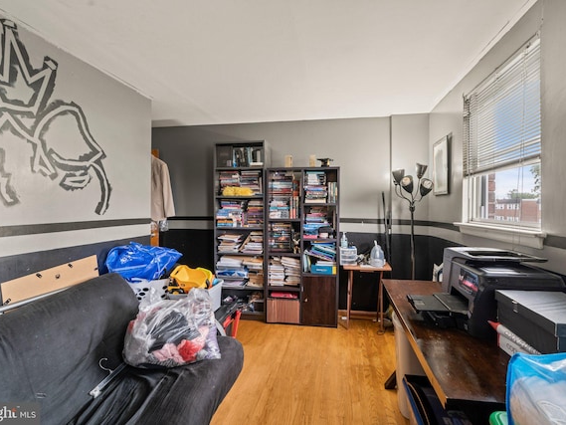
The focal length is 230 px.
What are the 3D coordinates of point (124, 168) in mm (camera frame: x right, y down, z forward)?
(-1415, -394, 2139)

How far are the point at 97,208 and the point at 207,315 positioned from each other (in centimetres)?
131

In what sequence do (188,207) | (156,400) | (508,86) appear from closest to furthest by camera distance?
(156,400) < (508,86) < (188,207)

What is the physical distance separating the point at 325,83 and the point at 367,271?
77.7 inches

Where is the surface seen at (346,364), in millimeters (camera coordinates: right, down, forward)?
(550, 1300, 1972)

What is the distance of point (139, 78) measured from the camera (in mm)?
2045

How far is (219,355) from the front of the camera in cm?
134

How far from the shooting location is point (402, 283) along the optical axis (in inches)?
65.3

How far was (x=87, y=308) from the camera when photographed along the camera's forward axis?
4.20 ft

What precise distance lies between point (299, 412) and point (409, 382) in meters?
0.76

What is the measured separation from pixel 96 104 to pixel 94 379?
190 cm

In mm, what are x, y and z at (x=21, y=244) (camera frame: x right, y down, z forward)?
(-1543, 188, 1427)

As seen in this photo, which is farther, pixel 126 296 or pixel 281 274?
pixel 281 274

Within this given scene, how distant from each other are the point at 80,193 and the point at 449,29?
9.02ft

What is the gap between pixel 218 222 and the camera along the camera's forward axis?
2.84 meters

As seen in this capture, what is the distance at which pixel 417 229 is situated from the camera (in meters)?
2.69

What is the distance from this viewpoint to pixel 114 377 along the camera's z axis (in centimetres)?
125

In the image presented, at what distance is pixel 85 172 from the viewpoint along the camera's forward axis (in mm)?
1804

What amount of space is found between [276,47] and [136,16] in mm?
835

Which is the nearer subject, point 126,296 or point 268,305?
point 126,296

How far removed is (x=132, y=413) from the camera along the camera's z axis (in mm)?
1026

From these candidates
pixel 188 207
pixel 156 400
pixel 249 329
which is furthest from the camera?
pixel 188 207

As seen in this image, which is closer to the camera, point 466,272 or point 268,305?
point 466,272
